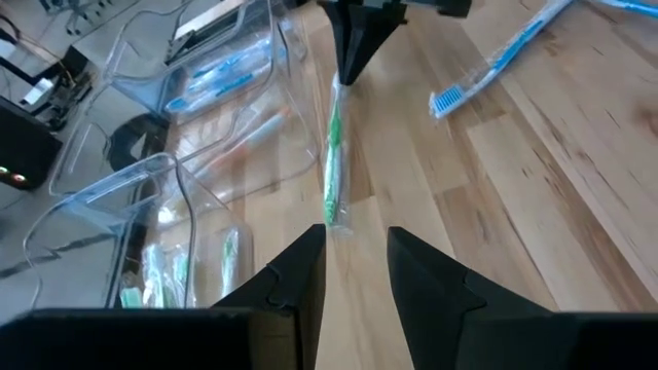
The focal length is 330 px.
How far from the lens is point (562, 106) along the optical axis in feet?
0.820

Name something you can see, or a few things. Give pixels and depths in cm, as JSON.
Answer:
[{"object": "blue toothbrush", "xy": [498, 62], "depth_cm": 29.0}]

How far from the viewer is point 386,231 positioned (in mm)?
262

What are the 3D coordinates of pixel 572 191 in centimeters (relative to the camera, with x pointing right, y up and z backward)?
(15.9, -0.2, -21.8)

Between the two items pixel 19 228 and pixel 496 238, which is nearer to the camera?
pixel 496 238

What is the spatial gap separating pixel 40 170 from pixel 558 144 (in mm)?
3738

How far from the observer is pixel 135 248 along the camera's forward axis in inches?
14.17

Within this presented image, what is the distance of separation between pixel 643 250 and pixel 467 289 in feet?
0.639

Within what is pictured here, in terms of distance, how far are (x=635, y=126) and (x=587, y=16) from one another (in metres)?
0.121

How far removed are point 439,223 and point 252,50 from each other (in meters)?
0.365

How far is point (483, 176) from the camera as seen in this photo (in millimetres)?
249

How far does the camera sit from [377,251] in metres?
0.256

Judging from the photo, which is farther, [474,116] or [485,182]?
[474,116]

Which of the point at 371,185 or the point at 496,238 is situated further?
the point at 371,185

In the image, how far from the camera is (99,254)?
36.3cm

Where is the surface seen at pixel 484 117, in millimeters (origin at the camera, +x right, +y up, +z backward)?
(127, 58, -274)

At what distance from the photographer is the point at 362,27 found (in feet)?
0.955

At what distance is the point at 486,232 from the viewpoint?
229mm
